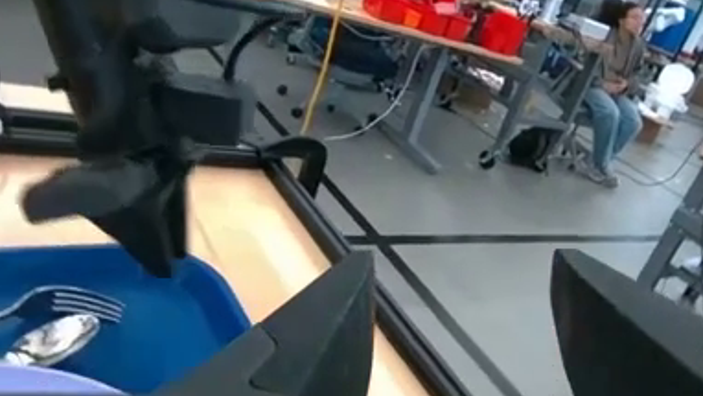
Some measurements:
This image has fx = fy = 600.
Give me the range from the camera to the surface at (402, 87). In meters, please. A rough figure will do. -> Approximately 3.66 meters.
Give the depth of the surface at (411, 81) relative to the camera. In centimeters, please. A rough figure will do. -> Approximately 378 centimeters.
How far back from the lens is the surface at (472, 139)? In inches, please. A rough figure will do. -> Approximately 166 inches.
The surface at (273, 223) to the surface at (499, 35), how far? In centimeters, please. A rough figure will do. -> Approximately 283 centimeters.
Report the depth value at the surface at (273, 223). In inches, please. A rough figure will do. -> Approximately 25 inches.
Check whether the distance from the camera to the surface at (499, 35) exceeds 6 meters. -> No.
